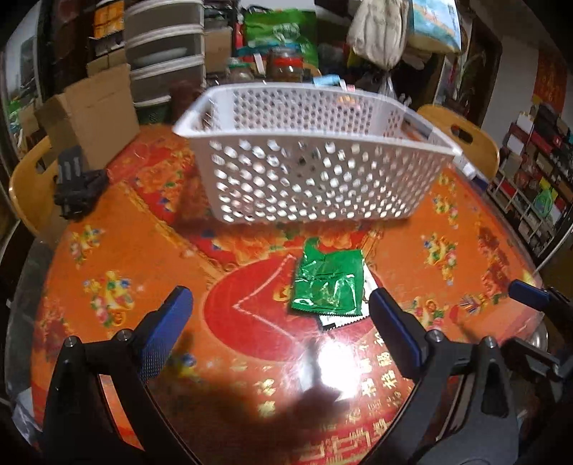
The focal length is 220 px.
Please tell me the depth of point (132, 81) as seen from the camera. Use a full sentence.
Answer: The depth of point (132, 81) is 15.8 inches.
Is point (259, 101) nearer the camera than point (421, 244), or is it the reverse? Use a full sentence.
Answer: Weighing point (259, 101) against point (421, 244) for camera distance, the nearer is point (421, 244).
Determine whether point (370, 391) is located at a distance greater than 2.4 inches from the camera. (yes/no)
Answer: yes
